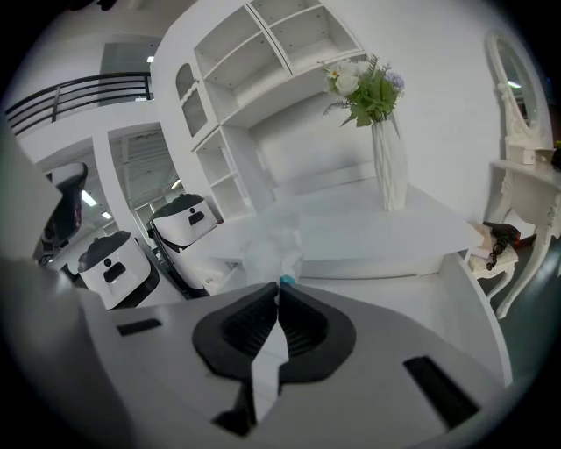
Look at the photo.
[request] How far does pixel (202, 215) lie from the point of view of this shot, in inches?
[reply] approximately 46.2in
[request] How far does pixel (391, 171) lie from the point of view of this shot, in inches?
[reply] approximately 9.1in
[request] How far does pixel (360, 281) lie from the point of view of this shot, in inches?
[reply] approximately 10.8in
